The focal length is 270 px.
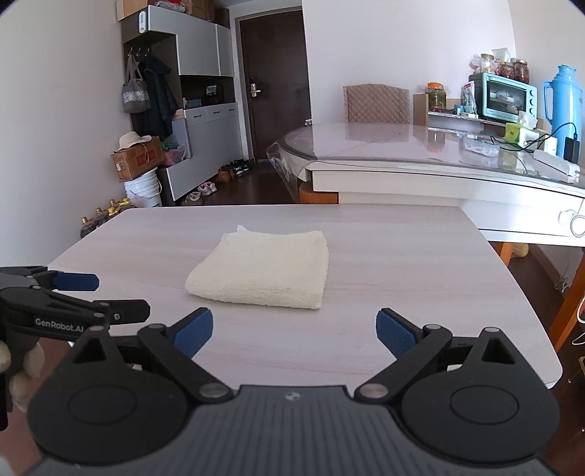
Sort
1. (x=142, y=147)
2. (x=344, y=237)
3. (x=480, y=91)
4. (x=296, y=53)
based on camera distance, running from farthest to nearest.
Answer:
(x=296, y=53) > (x=142, y=147) > (x=480, y=91) > (x=344, y=237)

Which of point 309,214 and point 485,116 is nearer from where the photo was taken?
point 309,214

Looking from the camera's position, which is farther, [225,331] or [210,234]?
[210,234]

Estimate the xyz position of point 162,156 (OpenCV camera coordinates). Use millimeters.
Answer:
(-1140, -795, 2092)

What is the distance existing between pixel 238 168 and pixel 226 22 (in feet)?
6.82

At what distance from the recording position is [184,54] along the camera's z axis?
200.8cm

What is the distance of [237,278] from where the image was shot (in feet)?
0.99

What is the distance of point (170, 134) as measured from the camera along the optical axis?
2276 mm

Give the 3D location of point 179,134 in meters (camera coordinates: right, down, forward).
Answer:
(-1.091, -1.090, 2.299)

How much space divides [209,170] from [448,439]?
306.2 cm

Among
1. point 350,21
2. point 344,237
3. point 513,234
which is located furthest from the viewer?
point 350,21

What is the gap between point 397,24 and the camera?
1.29 meters

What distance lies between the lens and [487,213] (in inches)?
17.72

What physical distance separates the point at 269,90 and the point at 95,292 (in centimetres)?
360.6

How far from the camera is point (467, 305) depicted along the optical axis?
0.24m

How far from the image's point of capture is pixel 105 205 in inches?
71.55

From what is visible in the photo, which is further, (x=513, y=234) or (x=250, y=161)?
(x=250, y=161)

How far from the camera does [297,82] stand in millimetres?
3055

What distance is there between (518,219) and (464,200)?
15.5cm

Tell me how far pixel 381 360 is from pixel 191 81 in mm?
3189

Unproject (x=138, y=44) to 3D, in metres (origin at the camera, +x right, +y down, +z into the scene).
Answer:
(-1.457, -1.907, 1.699)

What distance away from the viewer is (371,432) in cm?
4.2

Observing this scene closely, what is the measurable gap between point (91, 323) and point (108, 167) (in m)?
2.29
